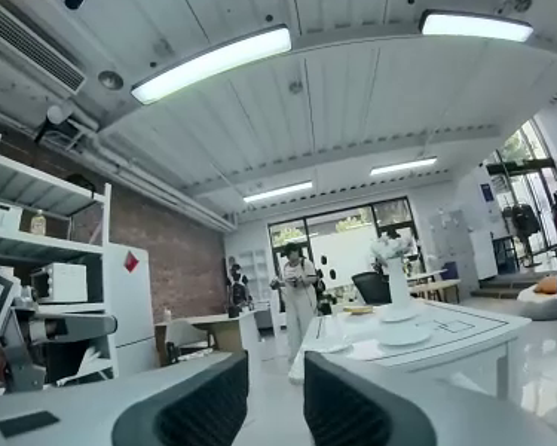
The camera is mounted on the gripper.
depth check: the plate at (404,333) beyond the table at (452,341)?

Yep

distance from camera to point (144,128)? Round it.

2.3 metres

Which is nearest the camera out of point (366,109) and point (119,268)?

Point (119,268)

Please tell me the depth of point (126,152) as seen from the camera. Round it.

2.5 metres

Camera distance of point (262,234)? Round it.

4.9 metres

Which is more close to camera, point (324,183) or point (107,75)?

Point (107,75)

